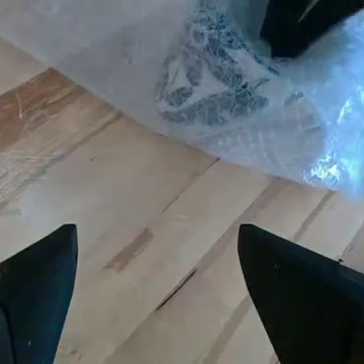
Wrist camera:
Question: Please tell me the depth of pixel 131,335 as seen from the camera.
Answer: 0.206 meters

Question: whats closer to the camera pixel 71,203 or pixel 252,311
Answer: pixel 71,203

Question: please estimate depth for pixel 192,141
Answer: 0.257 meters

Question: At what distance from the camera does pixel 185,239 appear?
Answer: 0.241 meters

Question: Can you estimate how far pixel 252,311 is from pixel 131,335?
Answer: 0.094 meters

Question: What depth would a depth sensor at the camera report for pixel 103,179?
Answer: 0.225 meters

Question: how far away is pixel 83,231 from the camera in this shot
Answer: 0.209 meters

